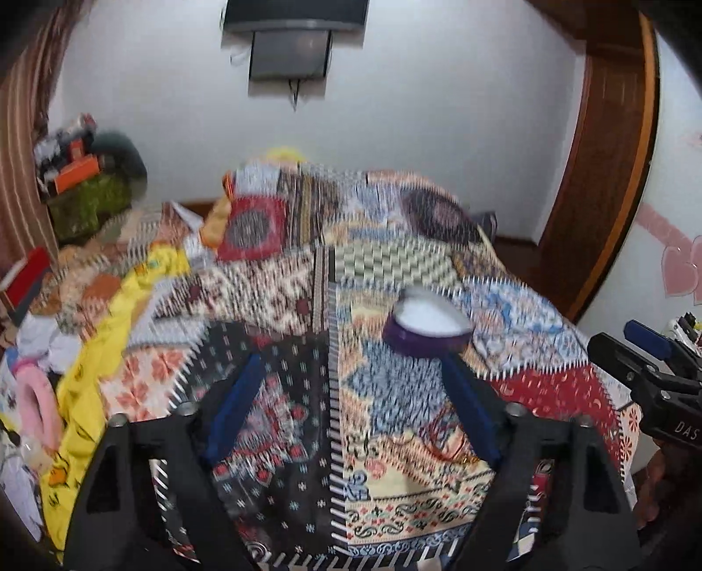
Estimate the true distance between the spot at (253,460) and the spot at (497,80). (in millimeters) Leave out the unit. 2014
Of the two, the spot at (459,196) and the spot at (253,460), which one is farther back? spot at (459,196)
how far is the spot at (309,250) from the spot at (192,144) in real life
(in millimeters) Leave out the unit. 1368
